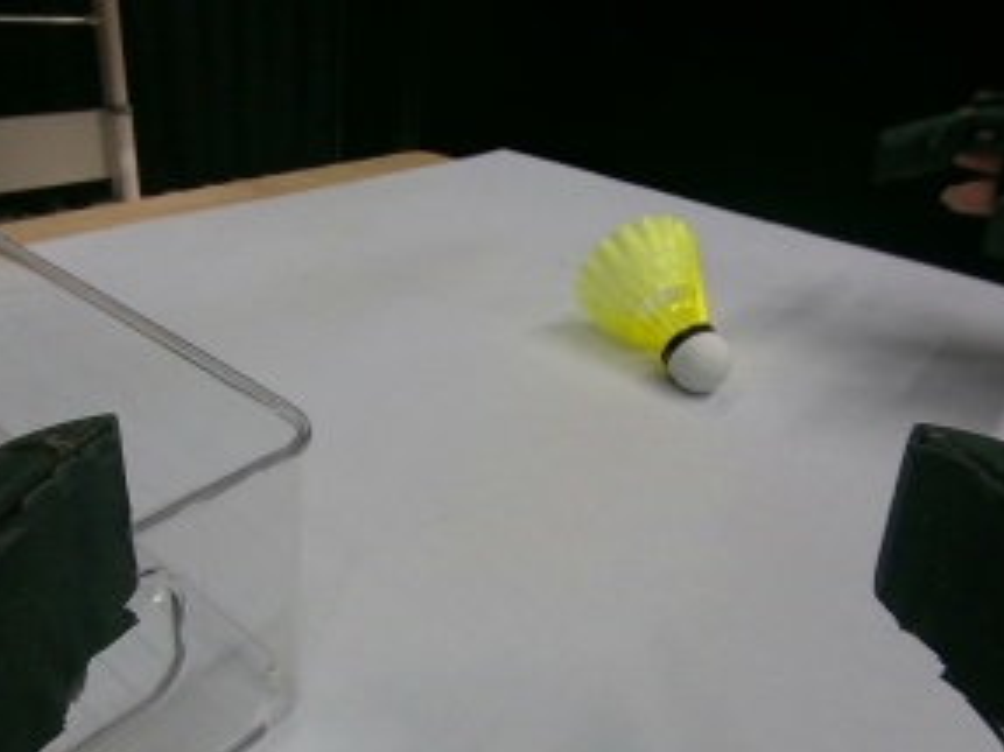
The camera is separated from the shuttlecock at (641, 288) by 34.9 centimeters.
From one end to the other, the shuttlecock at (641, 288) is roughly 7.4 centimeters.
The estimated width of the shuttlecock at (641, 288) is 5.0 centimeters.
